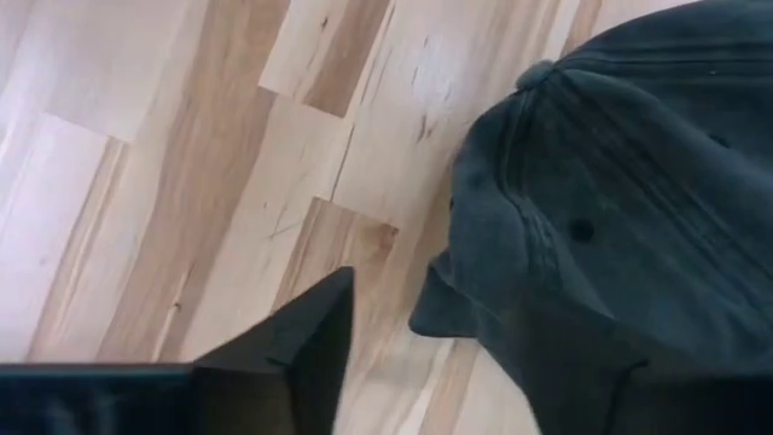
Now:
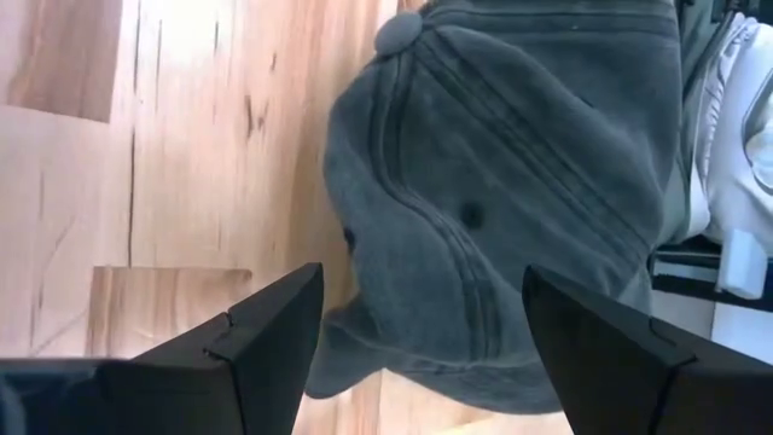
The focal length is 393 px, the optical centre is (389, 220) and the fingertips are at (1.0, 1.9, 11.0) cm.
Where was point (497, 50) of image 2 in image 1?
[616, 89]
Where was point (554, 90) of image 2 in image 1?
[675, 125]
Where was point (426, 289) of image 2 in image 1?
[496, 252]
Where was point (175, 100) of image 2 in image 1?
[380, 112]
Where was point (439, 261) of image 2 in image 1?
[515, 240]
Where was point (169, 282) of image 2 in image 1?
[348, 219]
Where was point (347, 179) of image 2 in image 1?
[467, 169]
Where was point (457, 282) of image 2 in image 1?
[524, 259]
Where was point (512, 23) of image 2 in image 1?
[644, 69]
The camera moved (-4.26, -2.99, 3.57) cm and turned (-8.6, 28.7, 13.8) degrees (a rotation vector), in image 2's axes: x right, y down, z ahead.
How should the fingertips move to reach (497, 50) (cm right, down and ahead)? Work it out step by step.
Same point in image 1: (616, 89)
Lens distortion: small
With the camera's turn undone = (616, 89) rotated by (8.6, -28.7, -13.8) degrees = (365, 14)
Disparity in x = 365 - 497 = -132 px
Pixels from centre = 365 - 389 = -24 px
Depth = (focal length · move right - pixels from centre · move ahead) / disparity = (393 · (-4.26) - (-24) · 3.57) / (-132) = (-1674.18 - (-85.68)) / (-132) = -1588.5 / (-132) = 12.0 cm
Right of the camera = (x - centre x) · depth / focal length = (497 - 389) · 12.0 / 393 = 3.3 cm
Down from the camera = (y - centre y) · depth / focal length = (50 - 220) · 12.0 / 393 = -5.2 cm
Offset = (right, down, depth) - fingertips = (3.3, -5.2, 12.0) - (1.0, 1.9, 11.0) = (2.3, -7.1, 1.0) cm
Is that point where the fingertips would close? no
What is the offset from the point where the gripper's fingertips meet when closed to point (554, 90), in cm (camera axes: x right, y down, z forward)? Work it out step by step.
Same point in image 1: (675, 125)
Lens distortion: small
With the camera's turn undone = (675, 125) rotated by (8.6, -28.7, -13.8) degrees = (417, 46)
Disparity in x = 417 - 554 = -137 px
Pixels from centre = 417 - 389 = 28 px
Depth = (focal length · move right - pixels from centre · move ahead) / disparity = (393 · (-4.26) - 28 · 3.57) / (-137) = (-1674.18 - 99.96) / (-137) = -1774.14 / (-137) = 12.9 cm
Right of the camera = (x - centre x) · depth / focal length = (554 - 389) · 12.9 / 393 = 5.4 cm
Down from the camera = (y - centre y) · depth / focal length = (90 - 220) · 12.9 / 393 = -4.3 cm
Offset = (right, down, depth) - fingertips = (5.4, -4.3, 12.9) - (1.0, 1.9, 11.0) = (4.4, -6.2, 1.9) cm
Is that point where the fingertips would close? no
